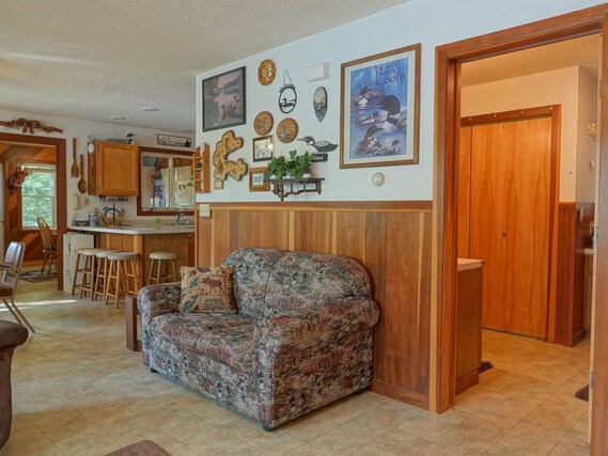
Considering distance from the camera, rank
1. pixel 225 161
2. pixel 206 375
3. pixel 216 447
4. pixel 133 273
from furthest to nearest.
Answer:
pixel 133 273 → pixel 225 161 → pixel 206 375 → pixel 216 447

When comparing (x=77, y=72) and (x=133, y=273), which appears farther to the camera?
(x=133, y=273)

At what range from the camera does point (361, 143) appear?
3.08 m

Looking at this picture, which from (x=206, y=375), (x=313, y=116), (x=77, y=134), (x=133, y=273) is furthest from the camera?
(x=77, y=134)

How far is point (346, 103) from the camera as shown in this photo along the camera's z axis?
124 inches

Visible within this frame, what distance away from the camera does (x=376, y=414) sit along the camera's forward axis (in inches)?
106

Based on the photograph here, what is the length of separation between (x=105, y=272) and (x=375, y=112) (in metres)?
4.19

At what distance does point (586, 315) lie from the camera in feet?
14.0

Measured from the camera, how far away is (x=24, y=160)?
905 cm

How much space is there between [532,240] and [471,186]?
0.81 m

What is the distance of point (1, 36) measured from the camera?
350cm

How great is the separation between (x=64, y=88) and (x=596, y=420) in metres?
5.40

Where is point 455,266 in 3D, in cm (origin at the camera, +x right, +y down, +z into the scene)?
(92, 23, 278)

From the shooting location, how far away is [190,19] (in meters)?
3.15

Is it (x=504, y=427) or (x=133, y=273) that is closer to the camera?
(x=504, y=427)

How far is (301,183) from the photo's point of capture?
134 inches

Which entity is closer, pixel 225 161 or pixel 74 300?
pixel 225 161

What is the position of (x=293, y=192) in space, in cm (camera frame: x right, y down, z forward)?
(-8, -27, 352)

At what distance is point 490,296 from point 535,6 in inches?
115

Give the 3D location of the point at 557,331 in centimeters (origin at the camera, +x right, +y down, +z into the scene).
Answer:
(225, 92, 409)

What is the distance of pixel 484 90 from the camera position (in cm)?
461

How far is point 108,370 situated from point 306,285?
1.65 m

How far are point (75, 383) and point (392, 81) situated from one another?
114 inches
